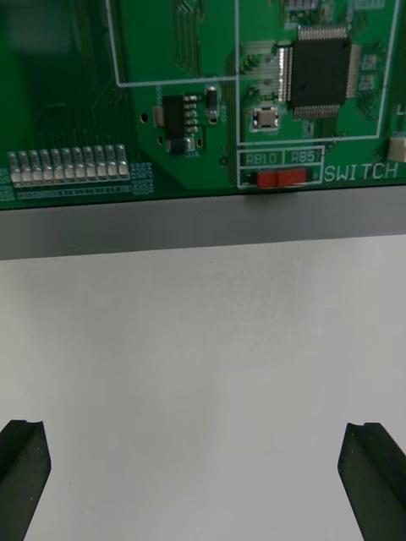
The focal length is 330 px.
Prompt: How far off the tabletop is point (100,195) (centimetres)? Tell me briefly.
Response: It's 14.7 cm up.

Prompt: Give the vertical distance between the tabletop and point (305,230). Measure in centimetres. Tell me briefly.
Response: It's 14.6 cm up.

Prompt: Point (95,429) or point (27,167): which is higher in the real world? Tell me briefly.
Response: It's point (27,167).

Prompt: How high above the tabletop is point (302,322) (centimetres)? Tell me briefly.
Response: Its height is 0.0 cm.

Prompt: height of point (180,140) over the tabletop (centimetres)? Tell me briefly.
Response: It's 14.8 cm up.

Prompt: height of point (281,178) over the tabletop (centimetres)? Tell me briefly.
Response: It's 15.4 cm up.

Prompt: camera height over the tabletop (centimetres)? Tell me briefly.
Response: The camera is at 21.3 cm.

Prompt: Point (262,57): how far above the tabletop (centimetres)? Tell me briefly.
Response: Its height is 14.9 cm.

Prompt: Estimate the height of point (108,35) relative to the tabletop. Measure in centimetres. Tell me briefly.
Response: It's 15.0 cm up.

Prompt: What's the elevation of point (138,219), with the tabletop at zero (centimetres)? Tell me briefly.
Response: It's 14.7 cm up.

